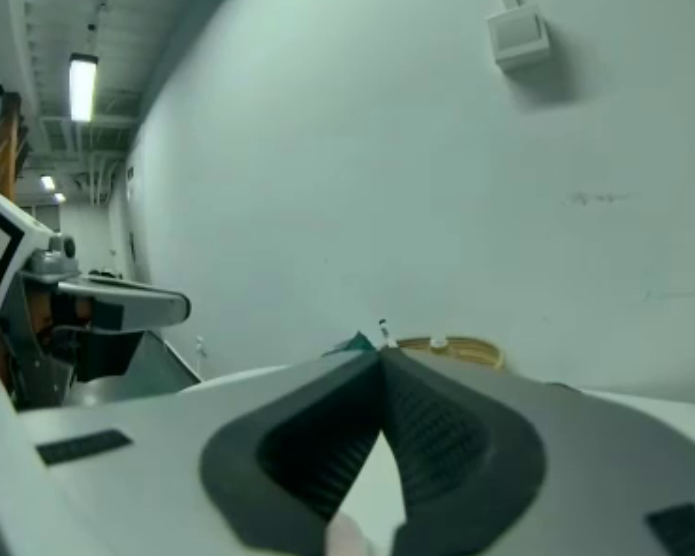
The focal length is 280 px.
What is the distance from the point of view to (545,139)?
13.17 inches

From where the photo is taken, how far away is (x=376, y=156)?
0.55 meters

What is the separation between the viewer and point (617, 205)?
29.4 cm

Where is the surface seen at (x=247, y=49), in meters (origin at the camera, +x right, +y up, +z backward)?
(-0.397, 0.814, -0.805)

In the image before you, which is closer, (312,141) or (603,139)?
(603,139)

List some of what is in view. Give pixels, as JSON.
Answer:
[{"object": "bottle", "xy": [348, 555]}]

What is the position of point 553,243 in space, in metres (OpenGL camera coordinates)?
(0.316, 0.041, -0.373)

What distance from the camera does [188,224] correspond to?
56.37 inches

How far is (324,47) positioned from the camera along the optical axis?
571 mm

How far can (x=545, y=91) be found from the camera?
0.31m

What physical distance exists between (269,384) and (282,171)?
78.3 centimetres

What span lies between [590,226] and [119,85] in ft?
12.15

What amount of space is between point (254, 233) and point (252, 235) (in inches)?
0.51

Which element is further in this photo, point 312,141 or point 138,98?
point 138,98

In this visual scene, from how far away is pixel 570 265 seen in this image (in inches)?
14.33

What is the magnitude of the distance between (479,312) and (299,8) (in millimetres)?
943

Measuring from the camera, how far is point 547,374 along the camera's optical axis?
42.7cm
